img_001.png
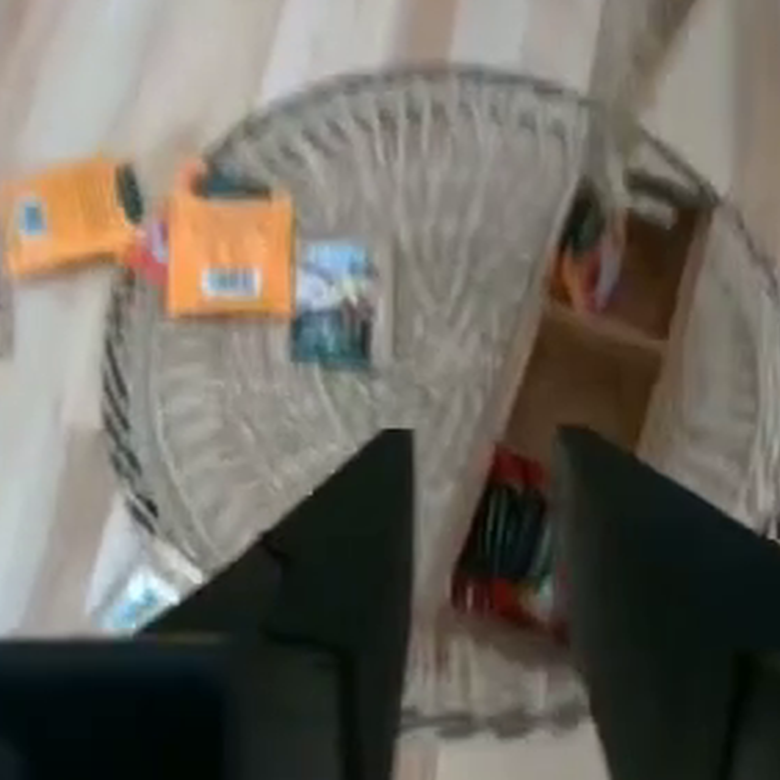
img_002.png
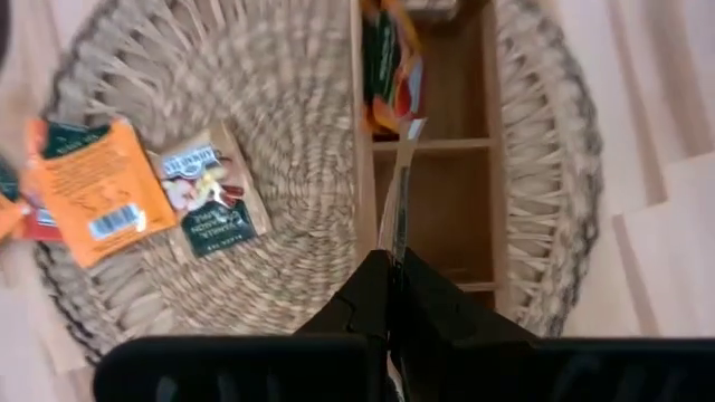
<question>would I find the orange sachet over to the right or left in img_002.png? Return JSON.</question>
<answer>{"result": "left"}</answer>
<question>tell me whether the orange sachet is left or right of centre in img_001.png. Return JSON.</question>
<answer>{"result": "left"}</answer>
